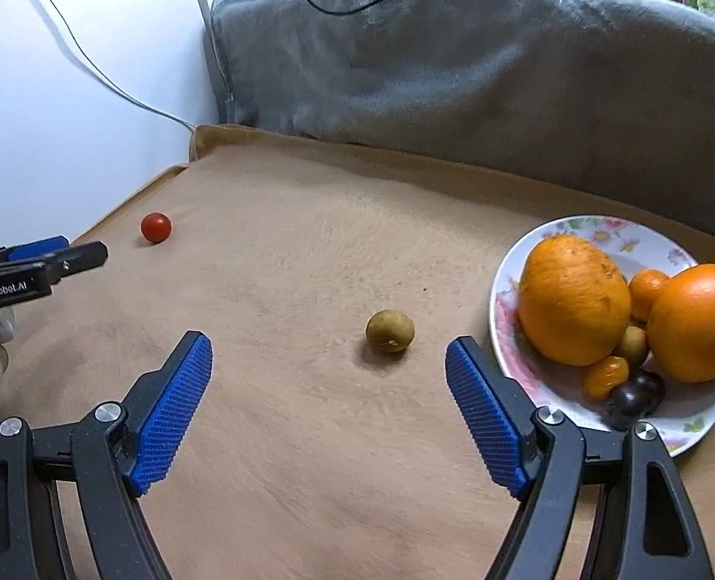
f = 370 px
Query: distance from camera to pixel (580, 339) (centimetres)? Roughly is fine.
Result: 16 centimetres
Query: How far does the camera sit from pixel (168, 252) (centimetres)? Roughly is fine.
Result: 33 centimetres
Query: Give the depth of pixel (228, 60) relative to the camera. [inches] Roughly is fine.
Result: 16 inches
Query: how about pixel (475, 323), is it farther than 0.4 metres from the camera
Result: no
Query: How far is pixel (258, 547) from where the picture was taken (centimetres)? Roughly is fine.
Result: 15 centimetres
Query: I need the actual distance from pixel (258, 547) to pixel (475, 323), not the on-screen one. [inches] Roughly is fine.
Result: 7 inches
